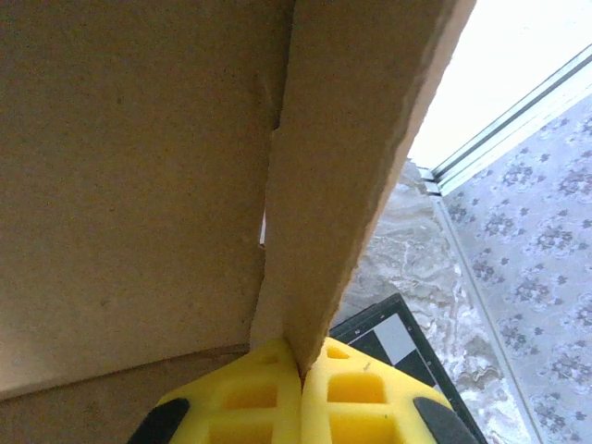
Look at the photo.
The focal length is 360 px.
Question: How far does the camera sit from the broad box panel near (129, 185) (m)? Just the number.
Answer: 0.091

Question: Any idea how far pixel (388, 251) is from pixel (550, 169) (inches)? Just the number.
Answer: 11.3

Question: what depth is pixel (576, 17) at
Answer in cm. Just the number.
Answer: 43.6

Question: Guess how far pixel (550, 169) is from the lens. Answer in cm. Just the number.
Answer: 54.1

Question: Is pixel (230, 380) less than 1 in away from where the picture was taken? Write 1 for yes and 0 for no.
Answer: 0

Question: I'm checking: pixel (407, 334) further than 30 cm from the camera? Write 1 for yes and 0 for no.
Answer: 1

